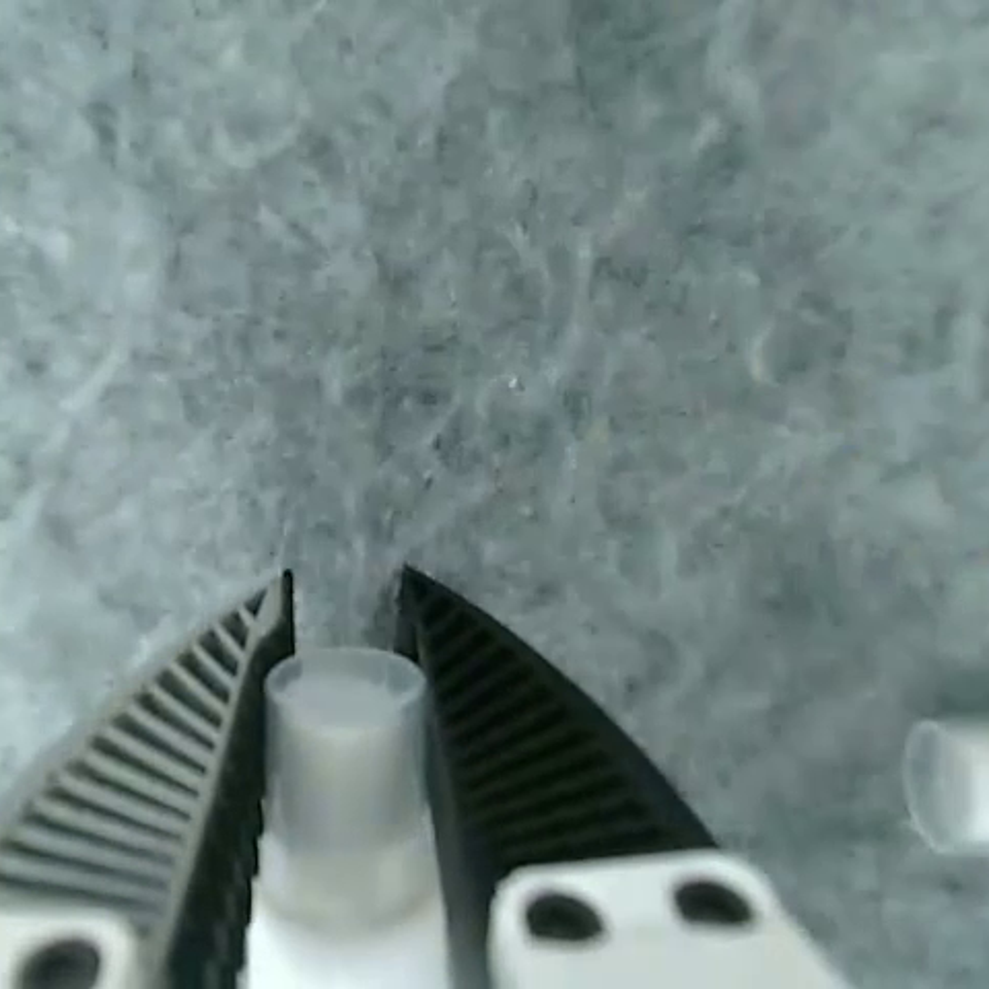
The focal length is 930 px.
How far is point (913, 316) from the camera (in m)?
0.119
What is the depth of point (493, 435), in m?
0.124
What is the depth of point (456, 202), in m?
0.118
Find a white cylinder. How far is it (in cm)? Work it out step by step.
Location: (979, 788)
Edges: (980, 722), (980, 856)
Size in the image = 856 - 722 = 134 px
Real size ≈ 1.8 cm
Distance from the camera = focal length * real size / size in the image = 930 * 1.8 / 134 = 12.5 cm
